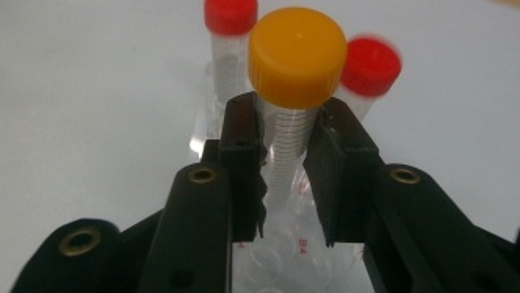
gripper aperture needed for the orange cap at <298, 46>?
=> Around 16 mm
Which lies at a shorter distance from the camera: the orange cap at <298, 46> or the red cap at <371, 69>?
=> The orange cap
